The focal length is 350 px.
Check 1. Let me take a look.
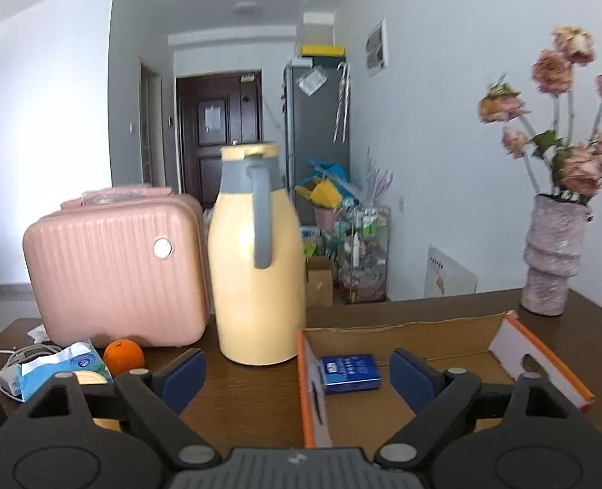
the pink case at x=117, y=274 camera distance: 18.2 inches.
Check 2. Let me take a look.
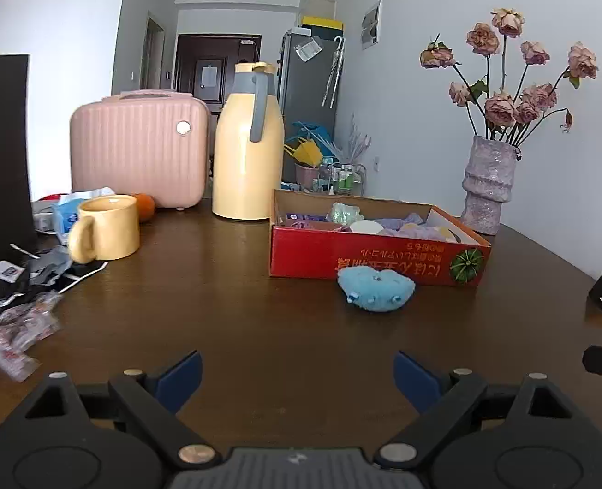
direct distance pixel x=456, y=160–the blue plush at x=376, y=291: 44.6 inches.
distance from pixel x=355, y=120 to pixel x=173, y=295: 98.2 inches.
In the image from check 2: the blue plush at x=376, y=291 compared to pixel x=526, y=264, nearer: The blue plush at x=376, y=291.
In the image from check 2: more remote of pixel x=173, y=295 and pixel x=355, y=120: Pixel x=355, y=120.
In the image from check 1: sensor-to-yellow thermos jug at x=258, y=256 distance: 16.6 inches.
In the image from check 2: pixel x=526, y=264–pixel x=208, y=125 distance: 28.5 inches.
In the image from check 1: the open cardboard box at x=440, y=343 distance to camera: 18.5 inches.
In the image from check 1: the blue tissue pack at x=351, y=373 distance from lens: 16.8 inches.
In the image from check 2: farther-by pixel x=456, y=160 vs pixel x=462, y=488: 49.2 inches.
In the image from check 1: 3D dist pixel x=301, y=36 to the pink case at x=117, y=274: 146.1 inches.
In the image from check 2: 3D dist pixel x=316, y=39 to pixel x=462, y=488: 135.2 inches.
